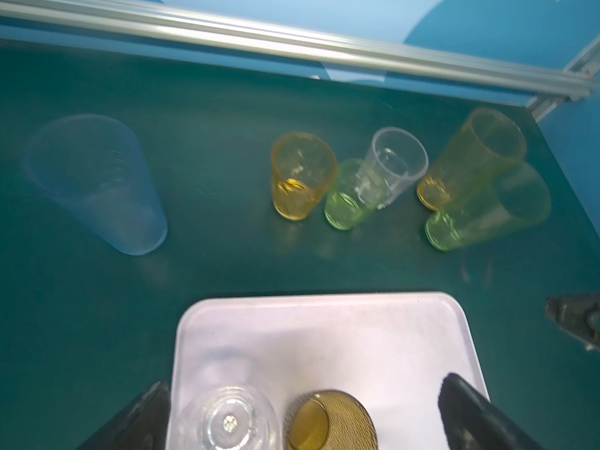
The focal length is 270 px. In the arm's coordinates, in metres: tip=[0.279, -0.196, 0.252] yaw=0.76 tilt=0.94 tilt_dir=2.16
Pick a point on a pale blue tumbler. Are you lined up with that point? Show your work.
Pale blue tumbler: at (71, 168)
Spot straight below the gripper: (255, 381)
Gap right in the picture ≈ -0.185 m
Gap up in the picture ≈ 0.166 m
Picture right, in the arm's axes = (cos(yaw), sin(yaw)) = (cos(0.76), sin(0.76)) = (0.725, 0.689)
Picture up, in the arm's axes = (-sin(yaw), cos(yaw)) = (-0.689, 0.725)
Move = gap right × picture right + gap up × picture up = -0.185 × (0.725, 0.689) + 0.166 × (-0.689, 0.725) = (-0.248, -0.007) m
Goal = tip + move = (0.279, -0.196) + (-0.248, -0.007) = (0.031, -0.203) m
Length of the move = √((-0.248)² + (-0.007)²) = 0.248 m
Lined up (within 0.02 m)? 0.248 ≥ 0.02, so no
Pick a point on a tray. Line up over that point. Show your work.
Tray: at (374, 346)
Spot straight below the gripper: (255, 381)
Gap right in the picture ≈ 0.148 m
Gap up in the picture ≈ 0.035 m
Picture right, in the arm's axes = (cos(yaw), sin(yaw)) = (cos(0.76), sin(0.76)) = (0.725, 0.689)
Picture up, in the arm's axes = (-sin(yaw), cos(yaw)) = (-0.689, 0.725)
Move = gap right × picture right + gap up × picture up = 0.148 × (0.725, 0.689) + 0.035 × (-0.689, 0.725) = (0.083, 0.127) m
Goal = tip + move = (0.279, -0.196) + (0.083, 0.127) = (0.362, -0.069) m
Length of the move = √(0.083² + 0.127²) = 0.152 m
Already lined up (within 0.02 m)? 0.152 ≥ 0.02, so no
